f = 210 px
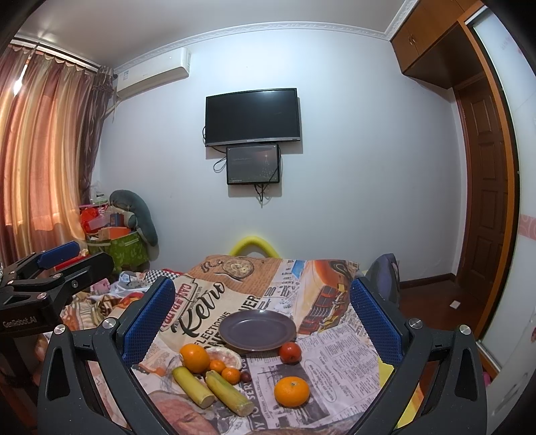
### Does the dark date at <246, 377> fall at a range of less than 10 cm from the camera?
no

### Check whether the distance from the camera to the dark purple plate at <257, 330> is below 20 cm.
no

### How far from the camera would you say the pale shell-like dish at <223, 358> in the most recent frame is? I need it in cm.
It's about 37 cm away.

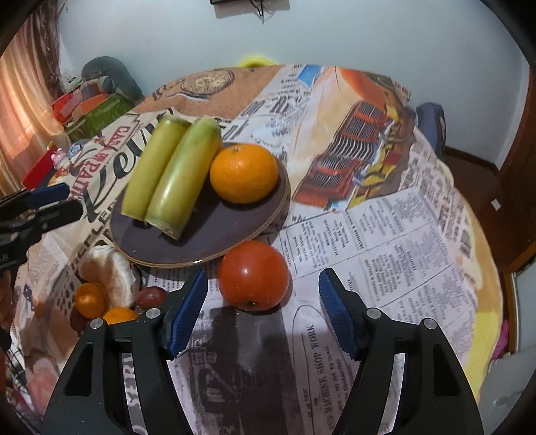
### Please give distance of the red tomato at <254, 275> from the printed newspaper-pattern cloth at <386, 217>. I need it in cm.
approx 13 cm

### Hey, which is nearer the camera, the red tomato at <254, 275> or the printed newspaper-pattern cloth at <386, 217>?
Pretty sure it's the red tomato.

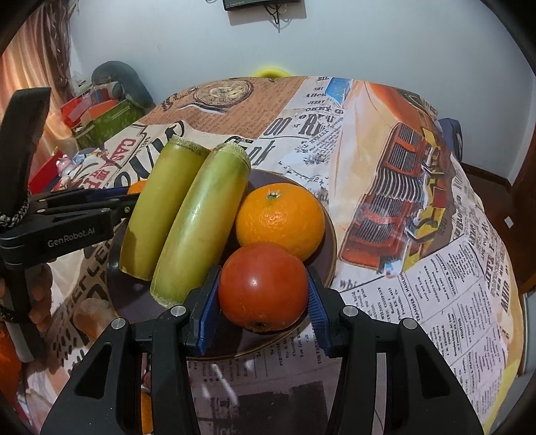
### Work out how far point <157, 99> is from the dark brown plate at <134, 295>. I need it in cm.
~154 cm

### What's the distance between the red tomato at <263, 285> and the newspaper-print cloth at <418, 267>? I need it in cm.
That's roughly 13 cm.

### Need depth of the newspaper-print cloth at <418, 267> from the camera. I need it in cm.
It's about 12 cm away.

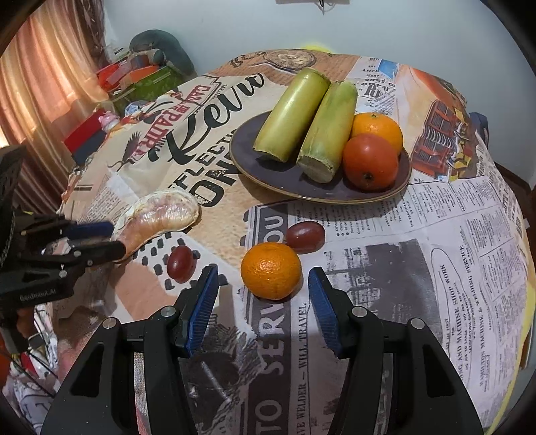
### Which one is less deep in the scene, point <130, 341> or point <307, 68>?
The closer one is point <130, 341>.

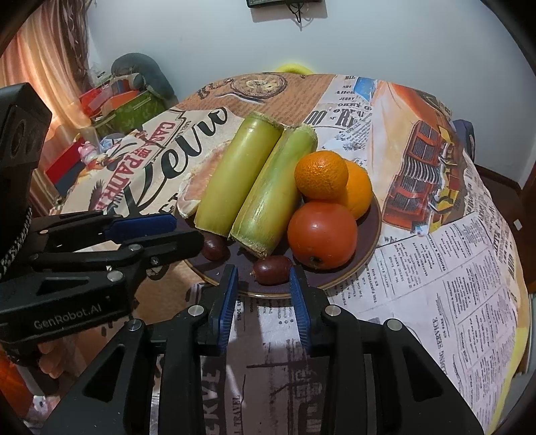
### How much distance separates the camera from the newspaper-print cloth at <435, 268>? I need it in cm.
It's 13 cm away.

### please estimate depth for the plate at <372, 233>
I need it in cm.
Around 15 cm.

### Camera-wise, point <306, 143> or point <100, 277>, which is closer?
point <100, 277>

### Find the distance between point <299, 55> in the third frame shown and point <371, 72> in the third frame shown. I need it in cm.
Roughly 40 cm.

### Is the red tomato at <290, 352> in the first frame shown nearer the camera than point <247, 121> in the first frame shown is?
yes

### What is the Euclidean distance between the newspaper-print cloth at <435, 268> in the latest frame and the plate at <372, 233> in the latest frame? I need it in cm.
Best guess: 7 cm.

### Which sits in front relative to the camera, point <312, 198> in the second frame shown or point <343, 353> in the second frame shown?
That's point <343, 353> in the second frame shown.

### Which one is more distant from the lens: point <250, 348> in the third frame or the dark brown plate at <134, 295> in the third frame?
the dark brown plate at <134, 295> in the third frame

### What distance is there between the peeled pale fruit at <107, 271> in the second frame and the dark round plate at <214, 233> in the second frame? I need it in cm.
Estimated: 11 cm.

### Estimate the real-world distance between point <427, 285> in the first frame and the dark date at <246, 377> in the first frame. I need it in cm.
Around 212 cm, point to point.

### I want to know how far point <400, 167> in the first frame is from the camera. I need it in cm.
139 cm.

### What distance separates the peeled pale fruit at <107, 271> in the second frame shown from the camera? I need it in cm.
It's about 15 cm away.

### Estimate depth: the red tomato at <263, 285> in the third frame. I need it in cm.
Roughly 9 cm.

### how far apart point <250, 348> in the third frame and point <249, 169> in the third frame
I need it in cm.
It comes to 11 cm.

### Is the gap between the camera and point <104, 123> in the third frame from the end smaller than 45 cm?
no

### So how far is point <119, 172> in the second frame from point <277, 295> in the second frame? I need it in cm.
I get 31 cm.

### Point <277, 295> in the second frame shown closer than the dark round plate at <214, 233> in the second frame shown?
yes

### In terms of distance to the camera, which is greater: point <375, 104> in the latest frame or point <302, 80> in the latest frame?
It's point <302, 80> in the latest frame.

